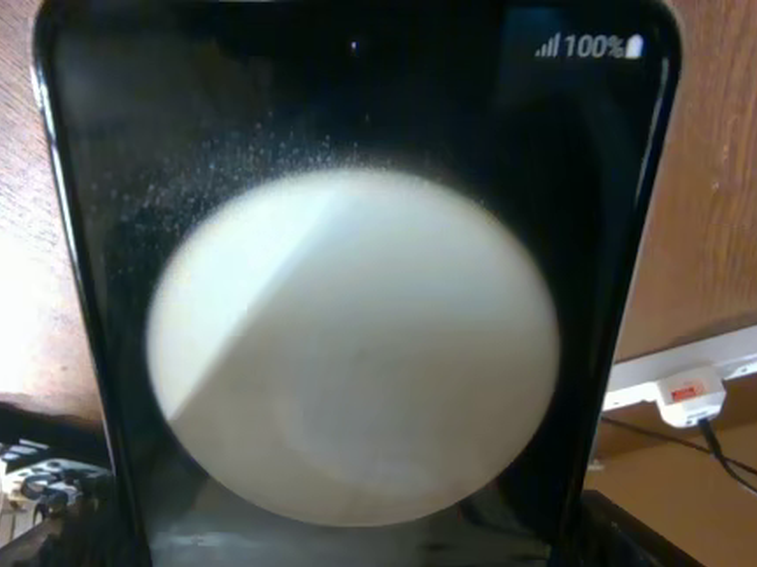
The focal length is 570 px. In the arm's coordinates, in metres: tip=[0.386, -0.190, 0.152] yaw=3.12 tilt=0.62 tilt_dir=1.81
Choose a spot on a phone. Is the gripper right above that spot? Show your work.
Phone: pixel (209, 97)
Spot straight below the gripper: (354, 517)
Error right in the image ~ -0.009 m
Error up in the image ~ 0.058 m
Image right, in the arm's axes = (cos(yaw), sin(yaw)) = (cos(3.12), sin(3.12)) = (-1.000, 0.022)
Image up, in the arm's axes = (-sin(yaw), cos(yaw)) = (-0.022, -1.000)
Move = error right * image right + error up * image up = -0.009 * (-1.000, 0.022) + 0.058 * (-0.022, -1.000) = (0.008, -0.058) m
Goal = tip + move = (0.386, -0.190) + (0.008, -0.058) = (0.394, -0.248) m
Length of the move = sqrt(0.008**2 + (-0.058)**2) = 0.059 m
Lined up (within 0.02 m)? 0.059 >= 0.02, so no
